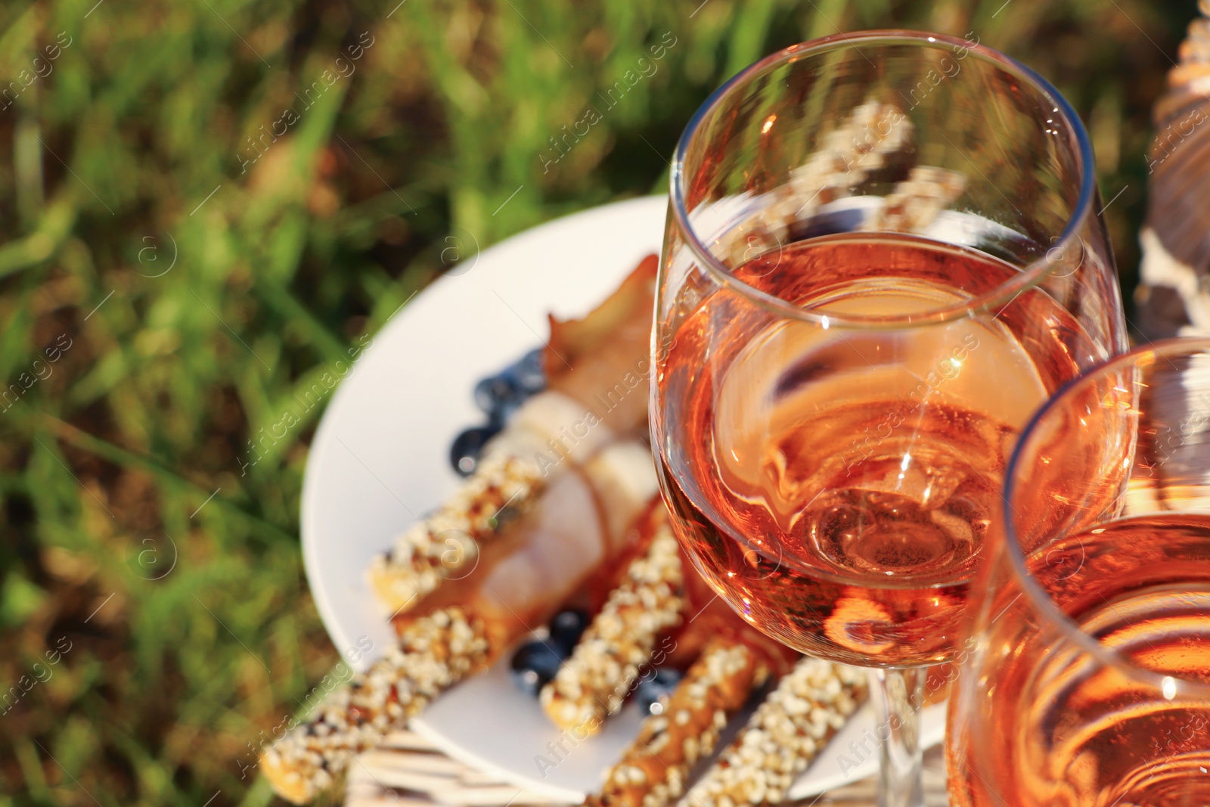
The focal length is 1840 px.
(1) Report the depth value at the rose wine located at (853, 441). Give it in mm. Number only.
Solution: 316
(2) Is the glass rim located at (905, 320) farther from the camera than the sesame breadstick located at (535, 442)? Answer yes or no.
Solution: no
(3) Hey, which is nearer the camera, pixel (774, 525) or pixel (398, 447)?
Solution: pixel (774, 525)
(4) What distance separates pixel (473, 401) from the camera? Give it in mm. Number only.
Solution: 421
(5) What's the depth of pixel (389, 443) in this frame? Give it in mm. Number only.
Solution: 407
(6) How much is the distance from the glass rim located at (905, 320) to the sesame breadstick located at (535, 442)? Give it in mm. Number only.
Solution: 152
